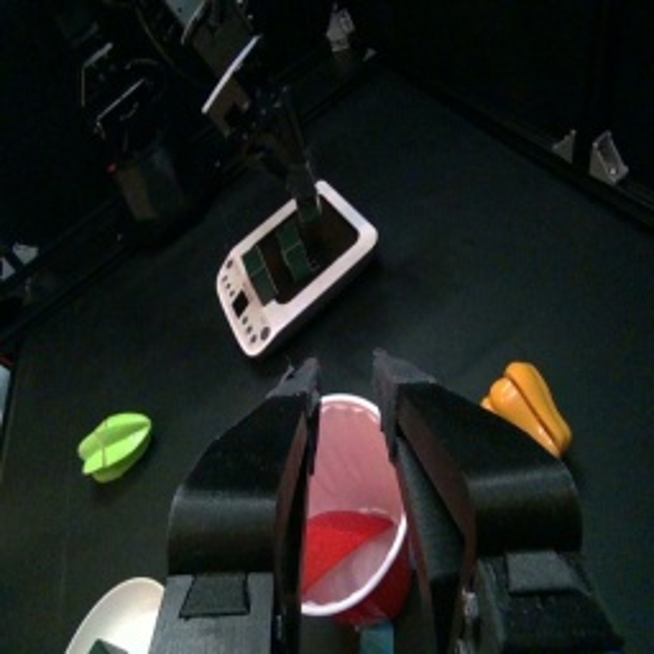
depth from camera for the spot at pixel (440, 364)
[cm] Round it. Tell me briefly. I'd estimate 42 cm.
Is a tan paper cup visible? No
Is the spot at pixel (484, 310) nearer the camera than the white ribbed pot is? There isn't a white ribbed pot in this view.
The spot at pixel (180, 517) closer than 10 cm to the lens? Yes
